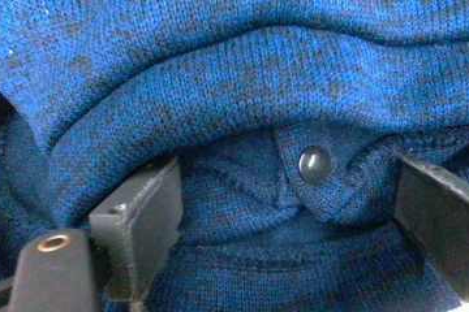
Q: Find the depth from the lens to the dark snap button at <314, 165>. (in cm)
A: 8.8 cm
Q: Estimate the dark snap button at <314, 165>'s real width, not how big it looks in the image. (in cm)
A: 1.0 cm
